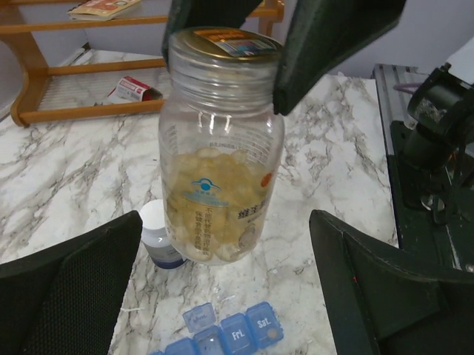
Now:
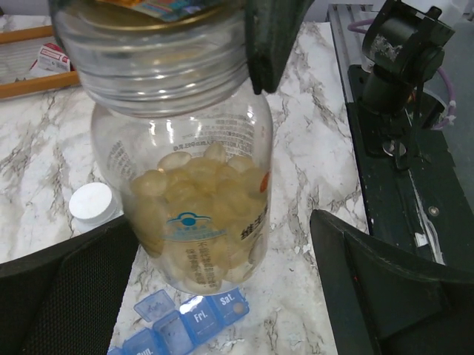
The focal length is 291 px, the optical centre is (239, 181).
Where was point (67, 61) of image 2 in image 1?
[140, 92]
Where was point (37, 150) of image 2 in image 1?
[105, 165]
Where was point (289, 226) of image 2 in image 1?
hidden
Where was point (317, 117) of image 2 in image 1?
[358, 165]
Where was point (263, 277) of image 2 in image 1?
[297, 308]
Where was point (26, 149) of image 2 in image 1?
[96, 162]
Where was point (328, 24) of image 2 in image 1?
[373, 81]
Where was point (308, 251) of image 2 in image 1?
hidden
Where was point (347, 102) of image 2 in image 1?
[388, 154]
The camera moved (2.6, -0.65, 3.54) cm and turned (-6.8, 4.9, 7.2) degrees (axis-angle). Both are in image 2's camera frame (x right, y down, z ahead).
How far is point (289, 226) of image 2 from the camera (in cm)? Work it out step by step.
In image 1: hidden, so can't triangulate
Depth by eye ≈ 33.8 cm
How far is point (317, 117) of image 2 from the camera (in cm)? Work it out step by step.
In image 1: (358, 165)
Lens distortion: small
With the camera's turn undone = (358, 165) rotated by (6.8, -4.9, -7.2) degrees = (327, 118)
Parallax in x = 327 - 317 = 10 px
Pixels from centre = 327 - 239 = 88 px
Depth = (focal length * move right - pixels from centre * move ahead) / parallax = (291 * 2.6 - 88 * 3.54) / 10 = (756.6 - 311.52) / 10 = 445.08 / 10 = 44.5 cm
